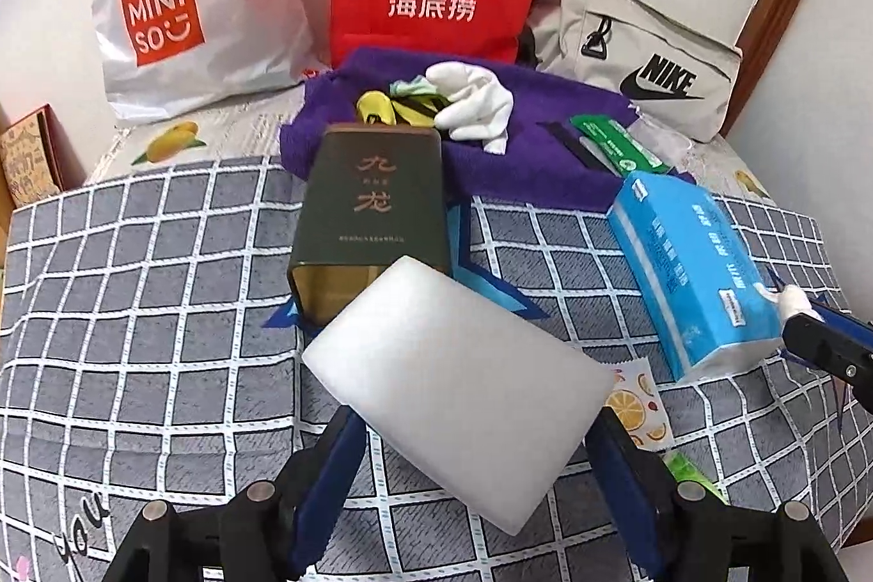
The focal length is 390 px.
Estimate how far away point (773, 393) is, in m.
0.24
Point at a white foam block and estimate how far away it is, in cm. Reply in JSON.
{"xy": [487, 402], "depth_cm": 10.4}
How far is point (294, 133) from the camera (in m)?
0.22
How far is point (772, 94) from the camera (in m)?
0.51
